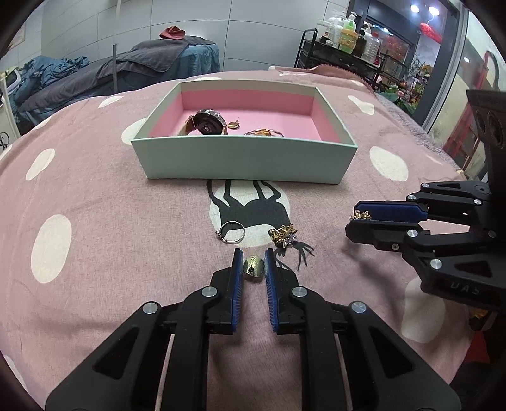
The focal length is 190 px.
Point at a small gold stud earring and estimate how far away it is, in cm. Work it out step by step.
Location: (253, 269)
Opposite edges: (254, 255), (254, 279)
Size in the image = 279 − 255 = 24 px
Physical size ≈ 1.6 cm
Distance = focal length × physical size / size in the image = 190 × 1.6 / 24 = 12.7 cm
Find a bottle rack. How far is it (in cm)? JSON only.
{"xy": [343, 55], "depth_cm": 60.2}
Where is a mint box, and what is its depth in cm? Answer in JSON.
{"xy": [243, 157], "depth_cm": 16.0}
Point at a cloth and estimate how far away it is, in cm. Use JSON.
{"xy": [94, 196], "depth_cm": 14.5}
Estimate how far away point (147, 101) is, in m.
0.272
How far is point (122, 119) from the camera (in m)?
0.231
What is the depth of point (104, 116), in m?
0.236
